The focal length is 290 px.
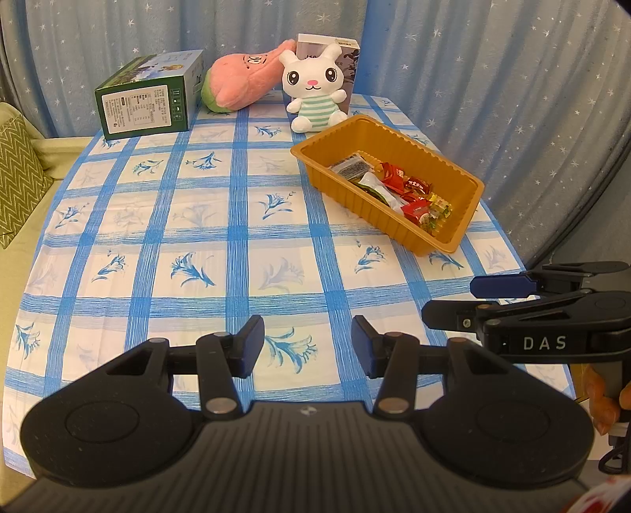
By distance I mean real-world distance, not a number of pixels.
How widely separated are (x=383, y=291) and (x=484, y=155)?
871 mm

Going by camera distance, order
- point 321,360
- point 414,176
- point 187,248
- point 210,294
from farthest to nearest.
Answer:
1. point 414,176
2. point 187,248
3. point 210,294
4. point 321,360

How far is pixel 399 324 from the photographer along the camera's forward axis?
1.098ft

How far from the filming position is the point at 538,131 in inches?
30.02

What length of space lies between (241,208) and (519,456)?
1.399 feet

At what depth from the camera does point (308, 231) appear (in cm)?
41.2

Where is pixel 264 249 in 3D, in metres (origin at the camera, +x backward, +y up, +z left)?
(-0.383, 0.001, 0.058)

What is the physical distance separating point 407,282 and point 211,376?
344 mm

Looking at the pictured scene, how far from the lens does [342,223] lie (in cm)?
43.0

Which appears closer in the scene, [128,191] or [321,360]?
[321,360]

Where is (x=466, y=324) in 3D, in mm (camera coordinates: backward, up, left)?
(-148, -43, -91)

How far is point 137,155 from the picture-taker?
0.479 metres

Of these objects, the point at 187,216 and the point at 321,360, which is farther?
the point at 187,216

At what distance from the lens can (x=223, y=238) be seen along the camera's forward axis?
0.386m

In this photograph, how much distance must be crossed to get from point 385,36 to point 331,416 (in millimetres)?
915

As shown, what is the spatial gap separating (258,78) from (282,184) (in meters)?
0.293

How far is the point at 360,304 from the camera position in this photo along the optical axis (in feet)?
1.141

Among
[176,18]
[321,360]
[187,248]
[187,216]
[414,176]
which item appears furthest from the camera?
[176,18]

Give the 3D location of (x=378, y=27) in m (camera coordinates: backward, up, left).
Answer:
(-0.644, 0.633, -0.201)

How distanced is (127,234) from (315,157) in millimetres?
313

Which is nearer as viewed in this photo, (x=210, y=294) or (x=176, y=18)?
(x=210, y=294)

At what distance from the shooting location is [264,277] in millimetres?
356

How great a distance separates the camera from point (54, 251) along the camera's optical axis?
32.5 centimetres
